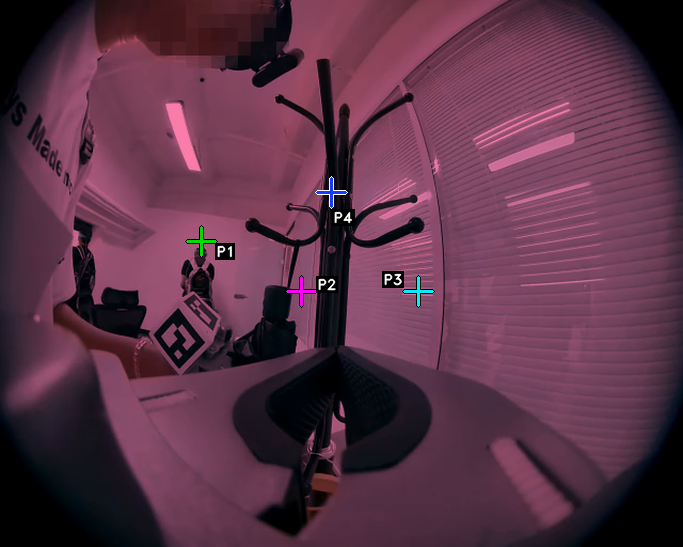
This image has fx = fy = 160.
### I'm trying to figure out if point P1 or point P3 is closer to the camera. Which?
It looks like point P3 is nearer.

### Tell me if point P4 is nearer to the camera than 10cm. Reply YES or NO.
NO

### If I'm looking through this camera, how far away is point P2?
Somewhere near 215.3cm.

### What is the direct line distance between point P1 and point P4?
Approximately 409.1cm.

